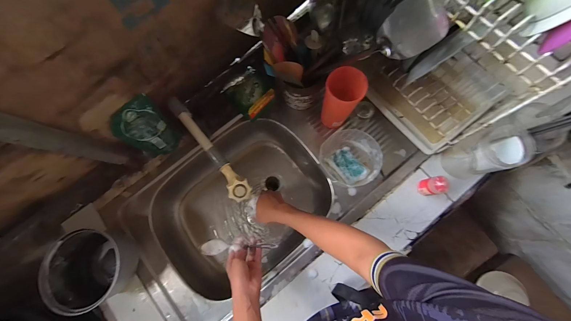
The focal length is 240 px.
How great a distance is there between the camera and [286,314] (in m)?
0.586

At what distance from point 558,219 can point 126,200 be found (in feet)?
4.316

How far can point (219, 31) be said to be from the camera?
0.559m

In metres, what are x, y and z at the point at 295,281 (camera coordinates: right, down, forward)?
(0.024, 0.301, 0.605)

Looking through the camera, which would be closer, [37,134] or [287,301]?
[37,134]

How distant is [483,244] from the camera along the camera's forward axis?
89.0 cm

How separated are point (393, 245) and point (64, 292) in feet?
2.552

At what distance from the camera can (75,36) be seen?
1.170 feet

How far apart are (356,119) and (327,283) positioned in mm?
437

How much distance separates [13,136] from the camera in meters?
0.396

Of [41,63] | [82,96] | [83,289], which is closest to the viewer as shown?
[41,63]

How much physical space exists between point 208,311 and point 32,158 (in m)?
0.511

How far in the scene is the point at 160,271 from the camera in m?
0.630

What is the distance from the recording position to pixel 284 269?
2.018 ft

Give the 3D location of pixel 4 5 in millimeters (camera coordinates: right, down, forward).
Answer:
(-330, -182, 287)

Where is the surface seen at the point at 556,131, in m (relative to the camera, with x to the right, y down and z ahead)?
(0.614, -0.066, 0.553)

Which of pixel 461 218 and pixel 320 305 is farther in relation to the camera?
pixel 461 218

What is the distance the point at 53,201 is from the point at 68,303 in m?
0.335

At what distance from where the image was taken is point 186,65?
1.919 ft

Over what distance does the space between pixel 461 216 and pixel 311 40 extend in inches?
33.29

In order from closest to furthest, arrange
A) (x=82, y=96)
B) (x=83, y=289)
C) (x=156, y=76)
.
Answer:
1. (x=82, y=96)
2. (x=156, y=76)
3. (x=83, y=289)

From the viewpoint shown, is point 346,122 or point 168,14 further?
point 346,122

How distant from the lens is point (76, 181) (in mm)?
649
